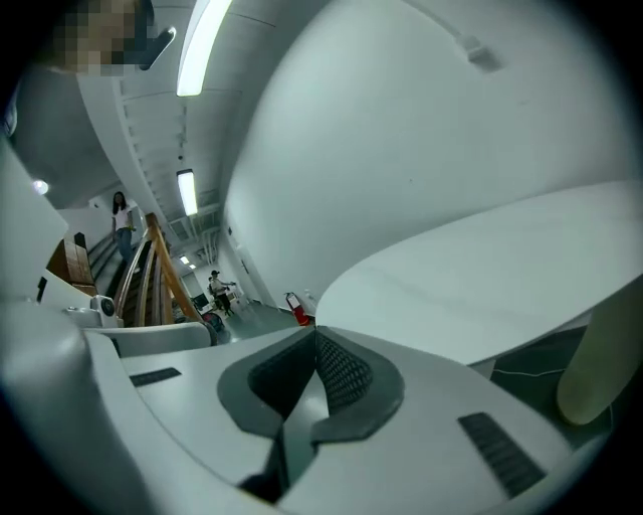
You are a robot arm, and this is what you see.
Next, the distance between the surface at (403, 245) and the surface at (239, 194). Answer in metres. Round it.
Answer:
~2.0 metres
camera to the surface at (377, 220) longer than camera to the surface at (288, 314)? Yes or no?
Answer:
no
What's the as-the-crow-flies distance from the surface at (208, 168) to the surface at (217, 175)? Answer in metres. Round it.
Answer:
I'd say 0.3 metres.
How far off is the surface at (288, 314) from the surface at (377, 220)? Answer in metres. Round it.
Answer:
Somewhere around 2.3 metres.
Compute the depth of the surface at (239, 194) in camera coordinates. Answer in metres. Round it.
Answer:
1.8 metres from the camera.
Can you tell how far the surface at (206, 197) is from the camera? Answer in metres. Round it.
Answer:
Roughly 2.4 metres from the viewpoint.
